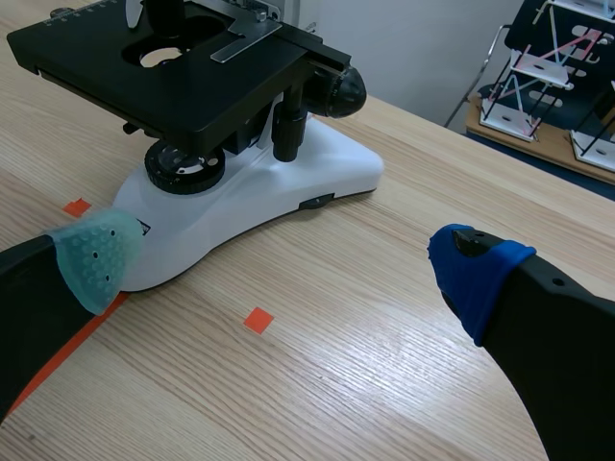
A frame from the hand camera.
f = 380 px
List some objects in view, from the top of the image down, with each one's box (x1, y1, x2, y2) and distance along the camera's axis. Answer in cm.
1. orange tape square: [62, 198, 91, 217]; 36.9 cm
2. orange tape square: [244, 307, 274, 334]; 32.8 cm

